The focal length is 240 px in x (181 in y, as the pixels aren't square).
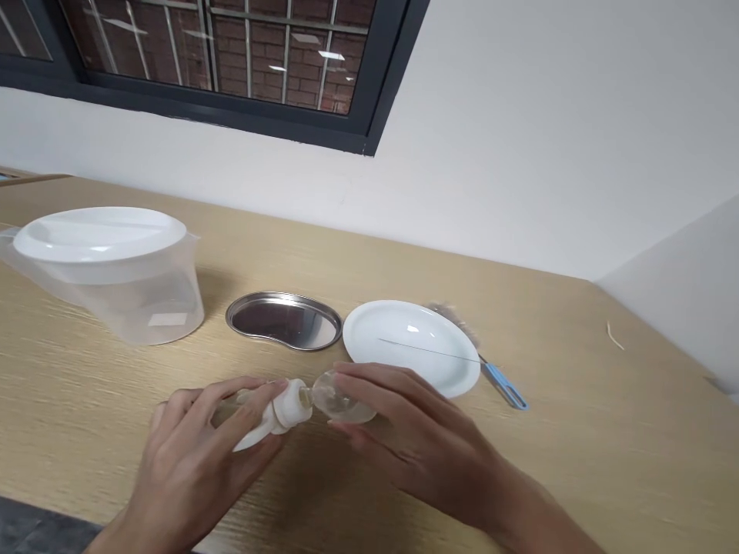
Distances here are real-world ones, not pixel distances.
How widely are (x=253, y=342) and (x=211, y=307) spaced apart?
12.9 centimetres

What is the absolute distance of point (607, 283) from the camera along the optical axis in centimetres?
93.8

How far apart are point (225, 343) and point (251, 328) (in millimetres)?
257

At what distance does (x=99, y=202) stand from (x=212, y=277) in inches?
27.48

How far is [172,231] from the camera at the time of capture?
216 millimetres

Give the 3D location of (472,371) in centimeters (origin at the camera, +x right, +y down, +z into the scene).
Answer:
(13.4, 16.8, 35.2)

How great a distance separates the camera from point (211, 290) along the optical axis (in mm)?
424

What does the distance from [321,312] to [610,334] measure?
0.67m

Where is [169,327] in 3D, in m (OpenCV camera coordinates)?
(-0.308, 0.105, 0.322)

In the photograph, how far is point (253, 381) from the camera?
0.21 meters

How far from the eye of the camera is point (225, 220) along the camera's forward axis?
58.9cm

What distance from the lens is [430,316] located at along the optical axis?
0.41 metres

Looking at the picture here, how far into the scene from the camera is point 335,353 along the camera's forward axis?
36.6 centimetres

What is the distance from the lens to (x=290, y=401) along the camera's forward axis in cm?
19.7

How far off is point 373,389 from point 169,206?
82.3 centimetres

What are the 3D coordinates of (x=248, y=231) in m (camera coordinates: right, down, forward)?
(-0.314, -0.155, 0.575)

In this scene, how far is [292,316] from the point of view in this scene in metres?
0.62

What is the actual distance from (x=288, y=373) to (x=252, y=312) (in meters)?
0.31
